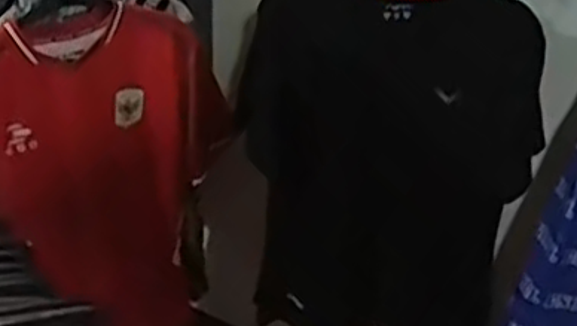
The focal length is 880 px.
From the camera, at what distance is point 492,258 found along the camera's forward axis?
156.8 centimetres

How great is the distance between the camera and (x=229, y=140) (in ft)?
4.969

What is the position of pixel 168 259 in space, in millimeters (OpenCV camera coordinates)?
(-216, 174, 1601)

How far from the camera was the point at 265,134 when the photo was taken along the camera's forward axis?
58.81 inches

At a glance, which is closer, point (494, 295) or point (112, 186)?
point (112, 186)

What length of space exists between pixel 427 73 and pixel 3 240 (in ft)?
2.213

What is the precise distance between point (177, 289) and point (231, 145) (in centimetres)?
31.7

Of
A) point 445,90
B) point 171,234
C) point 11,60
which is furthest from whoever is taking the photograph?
point 171,234

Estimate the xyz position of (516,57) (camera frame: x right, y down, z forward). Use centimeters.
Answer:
(34.9, -16.2, 134.4)

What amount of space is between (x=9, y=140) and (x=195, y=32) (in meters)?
0.347

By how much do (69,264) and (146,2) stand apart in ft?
1.441

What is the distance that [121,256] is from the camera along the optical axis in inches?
59.62

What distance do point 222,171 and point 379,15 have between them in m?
0.434

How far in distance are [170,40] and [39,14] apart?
0.216 m

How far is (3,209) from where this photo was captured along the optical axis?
134.2 cm

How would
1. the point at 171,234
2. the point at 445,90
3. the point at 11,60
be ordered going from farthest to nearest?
the point at 171,234 → the point at 445,90 → the point at 11,60

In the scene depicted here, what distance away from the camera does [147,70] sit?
140.4cm

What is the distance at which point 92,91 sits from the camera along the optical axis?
53.76 inches

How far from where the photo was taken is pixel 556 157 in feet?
4.737

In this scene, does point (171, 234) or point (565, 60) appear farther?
point (171, 234)

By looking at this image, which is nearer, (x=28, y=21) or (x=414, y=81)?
(x=28, y=21)

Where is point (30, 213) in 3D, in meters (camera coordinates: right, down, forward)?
(-0.393, 0.077, 1.362)

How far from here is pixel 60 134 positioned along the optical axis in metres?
1.350
